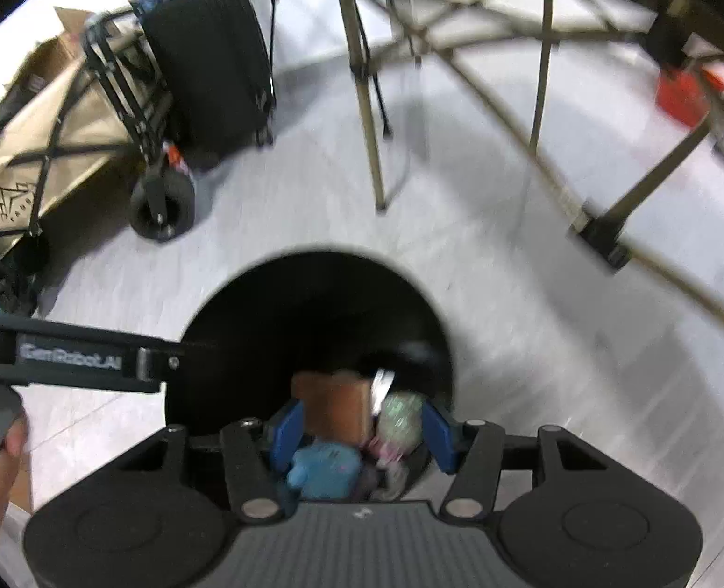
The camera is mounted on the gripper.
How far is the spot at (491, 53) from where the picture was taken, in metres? around 1.112 metres
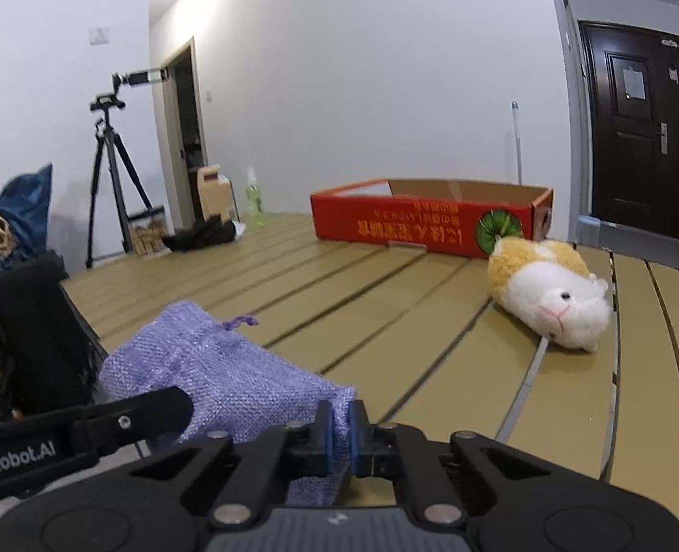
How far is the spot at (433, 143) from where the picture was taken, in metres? around 1.634 metres
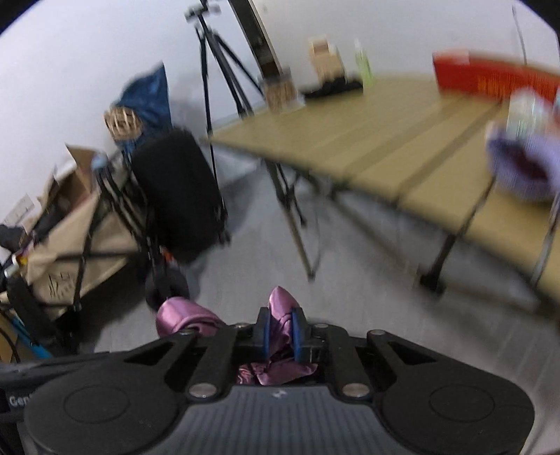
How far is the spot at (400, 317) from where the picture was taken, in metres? around 0.609 metres
